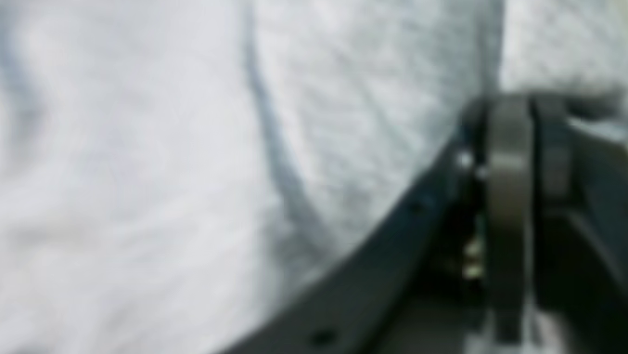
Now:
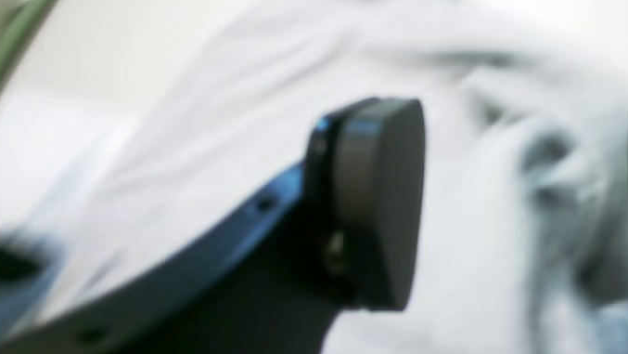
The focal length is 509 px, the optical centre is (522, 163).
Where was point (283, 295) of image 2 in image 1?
on the gripper
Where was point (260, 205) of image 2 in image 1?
on the gripper
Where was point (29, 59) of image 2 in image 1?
out of view
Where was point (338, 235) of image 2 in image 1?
on the gripper
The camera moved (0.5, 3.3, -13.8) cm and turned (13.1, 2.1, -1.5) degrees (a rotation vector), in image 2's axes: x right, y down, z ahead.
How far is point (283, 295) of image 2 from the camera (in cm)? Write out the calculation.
In image 1: it moves with the camera, so can't triangulate
Depth by eye ≈ 7.4 cm
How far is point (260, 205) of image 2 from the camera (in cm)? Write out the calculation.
In image 1: it moves with the camera, so can't triangulate
Depth by eye ≈ 7.9 cm
